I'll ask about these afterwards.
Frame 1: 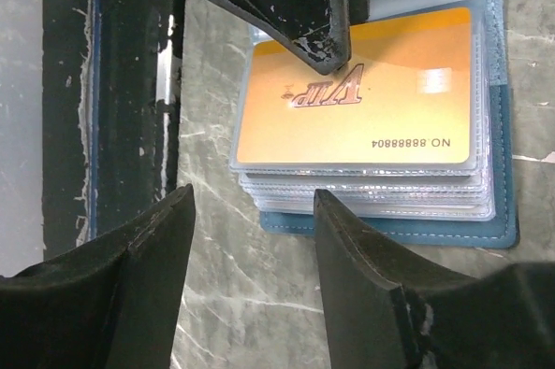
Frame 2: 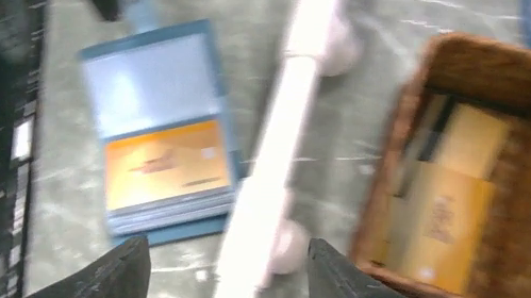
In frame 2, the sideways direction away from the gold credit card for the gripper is right.
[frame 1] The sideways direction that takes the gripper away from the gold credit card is left.
